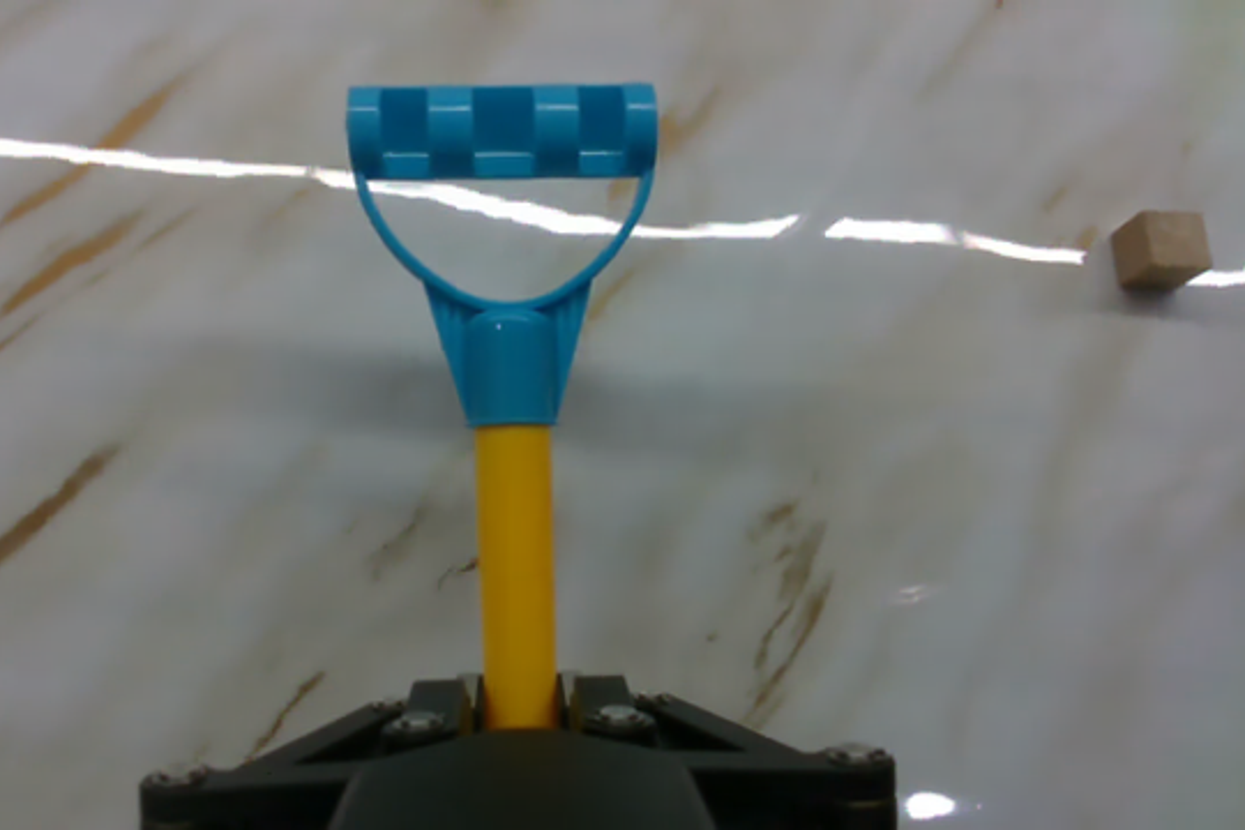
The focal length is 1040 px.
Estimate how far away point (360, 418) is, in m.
0.317
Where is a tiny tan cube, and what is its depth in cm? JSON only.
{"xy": [1163, 254], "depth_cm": 32.9}
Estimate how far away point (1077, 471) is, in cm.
32.5
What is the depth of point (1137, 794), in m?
0.298
